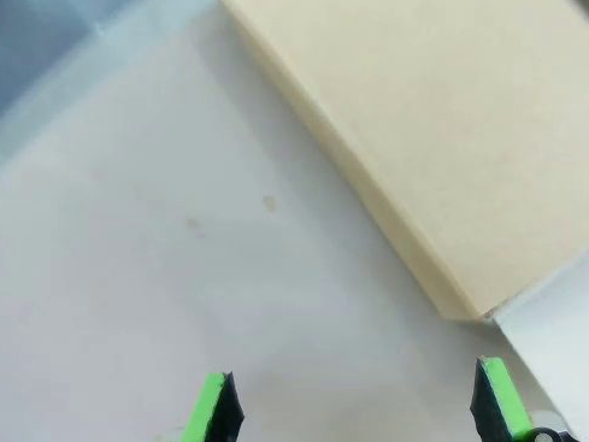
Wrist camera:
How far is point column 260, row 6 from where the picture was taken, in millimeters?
I'd say 234 millimeters.
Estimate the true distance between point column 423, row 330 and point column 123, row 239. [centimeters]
About 24 centimeters, straight-line.
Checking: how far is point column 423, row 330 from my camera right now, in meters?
I'd say 0.28 meters.
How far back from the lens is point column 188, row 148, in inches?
About 13 inches from the camera.
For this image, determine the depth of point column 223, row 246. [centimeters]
Roughly 32 centimeters.
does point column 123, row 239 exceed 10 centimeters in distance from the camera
yes
